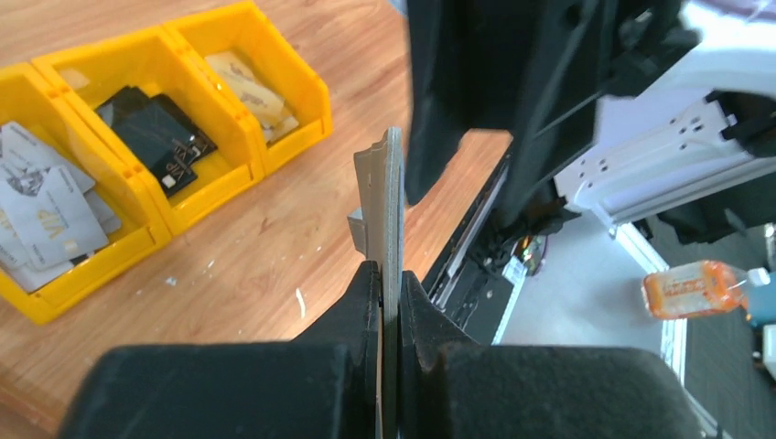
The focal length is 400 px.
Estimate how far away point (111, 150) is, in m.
0.34
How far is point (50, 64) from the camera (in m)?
0.33
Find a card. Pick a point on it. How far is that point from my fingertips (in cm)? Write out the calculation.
Where the fingertips would meet: at (393, 272), depth: about 14.9 cm
Card: at (44, 205), depth: about 34.2 cm
Forward = object depth - fingertip depth = 34.2 - 14.9 = 19.3 cm
Right of the fingertips: about -30.7 cm
Down from the fingertips: about -3.5 cm
Distance = sqrt(forward^2 + right^2 + down^2) = sqrt(19.3^2 + (-30.7)^2 + (-3.5)^2) = 36.4 cm
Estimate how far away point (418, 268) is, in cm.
56.3
